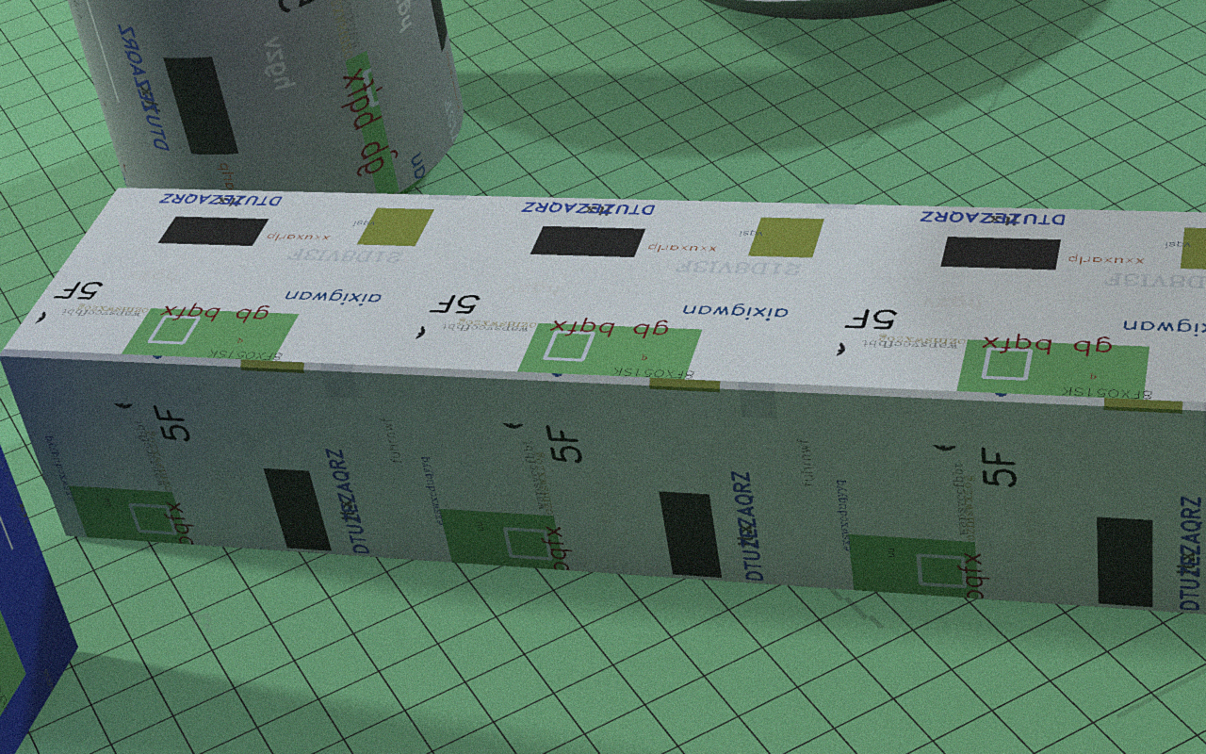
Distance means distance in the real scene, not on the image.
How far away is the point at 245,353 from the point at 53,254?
4.59 inches

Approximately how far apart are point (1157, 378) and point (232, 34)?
178mm

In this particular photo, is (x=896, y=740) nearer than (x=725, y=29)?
Yes

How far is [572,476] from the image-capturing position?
34.6 cm

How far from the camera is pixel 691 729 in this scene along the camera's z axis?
33.0 centimetres

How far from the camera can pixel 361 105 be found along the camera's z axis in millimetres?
426

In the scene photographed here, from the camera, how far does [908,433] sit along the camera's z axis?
0.325m

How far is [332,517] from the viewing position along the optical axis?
36.4 centimetres

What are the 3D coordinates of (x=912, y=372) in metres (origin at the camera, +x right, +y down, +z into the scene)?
(0.043, -0.001, 0.324)

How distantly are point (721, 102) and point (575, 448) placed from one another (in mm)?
138

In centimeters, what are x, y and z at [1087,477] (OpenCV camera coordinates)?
(6.6, 1.4, 32.2)

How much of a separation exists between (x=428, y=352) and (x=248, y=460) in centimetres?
3.7

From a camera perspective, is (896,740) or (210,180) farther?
(210,180)

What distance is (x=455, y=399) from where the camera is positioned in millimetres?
342

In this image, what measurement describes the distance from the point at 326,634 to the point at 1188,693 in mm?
127

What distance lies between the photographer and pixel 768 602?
0.348 meters

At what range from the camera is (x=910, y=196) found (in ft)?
1.397

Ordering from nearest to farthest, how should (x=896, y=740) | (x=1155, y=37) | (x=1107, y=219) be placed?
(x=896, y=740) < (x=1107, y=219) < (x=1155, y=37)

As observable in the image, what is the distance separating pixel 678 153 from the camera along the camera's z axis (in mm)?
449

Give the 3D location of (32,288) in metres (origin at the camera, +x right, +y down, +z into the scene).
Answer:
(-0.107, -0.017, 0.443)

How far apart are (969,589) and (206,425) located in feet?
0.384

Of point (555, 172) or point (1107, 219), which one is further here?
point (555, 172)

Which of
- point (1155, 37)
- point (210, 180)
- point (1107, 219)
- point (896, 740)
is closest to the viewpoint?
point (896, 740)
